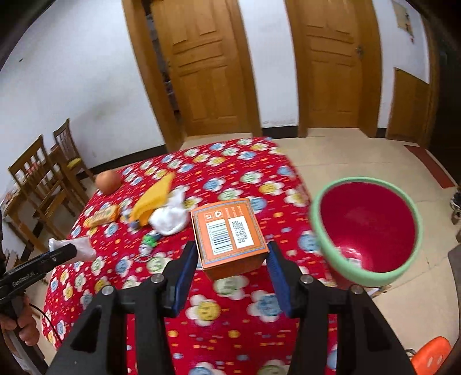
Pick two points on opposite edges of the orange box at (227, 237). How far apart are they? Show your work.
Physical size ≈ 4.1 cm
Edges: (197, 246), (260, 229)
Size in the image = sqrt((260 - 197)^2 + (246 - 229)^2) = 65 px
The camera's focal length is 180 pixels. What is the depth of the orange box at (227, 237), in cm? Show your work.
Distance = focal length * physical size / size in the image = 180 * 4.1 / 65 = 11.4 cm
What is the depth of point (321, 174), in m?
1.13
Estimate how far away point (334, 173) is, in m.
1.11
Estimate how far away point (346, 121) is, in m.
1.55
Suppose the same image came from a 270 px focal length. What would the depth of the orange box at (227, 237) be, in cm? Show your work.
Distance = focal length * physical size / size in the image = 270 * 4.1 / 65 = 17.0 cm
